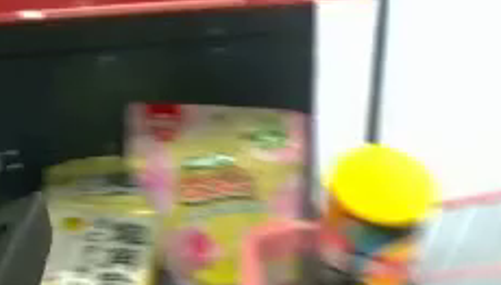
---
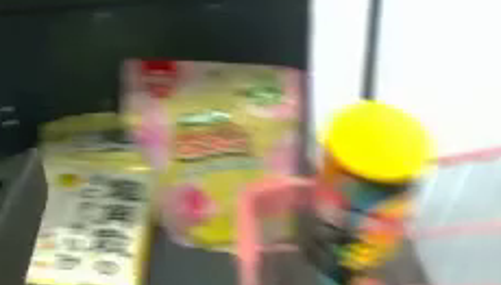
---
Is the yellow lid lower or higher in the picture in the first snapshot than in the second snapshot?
Lower.
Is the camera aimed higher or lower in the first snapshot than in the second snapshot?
Higher.
